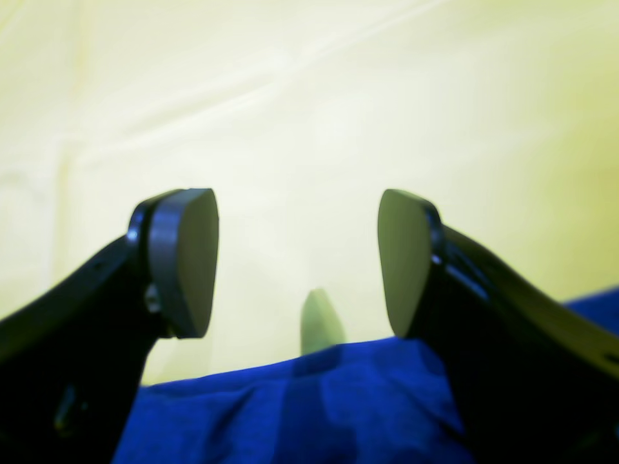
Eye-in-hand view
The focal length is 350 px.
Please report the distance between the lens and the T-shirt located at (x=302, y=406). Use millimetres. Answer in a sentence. The depth of the T-shirt located at (x=302, y=406) is 173 mm.
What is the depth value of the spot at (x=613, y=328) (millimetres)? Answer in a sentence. The spot at (x=613, y=328) lies at roughly 138 mm from the camera.
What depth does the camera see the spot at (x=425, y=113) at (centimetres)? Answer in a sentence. Looking through the camera, the spot at (x=425, y=113) is about 18.8 cm away.
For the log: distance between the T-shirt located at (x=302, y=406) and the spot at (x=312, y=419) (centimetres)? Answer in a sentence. The distance separating the T-shirt located at (x=302, y=406) and the spot at (x=312, y=419) is roughly 0.7 cm.
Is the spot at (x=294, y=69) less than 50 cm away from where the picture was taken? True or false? True.
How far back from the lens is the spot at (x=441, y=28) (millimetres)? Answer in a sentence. From the lens, the spot at (x=441, y=28) is about 195 mm away.
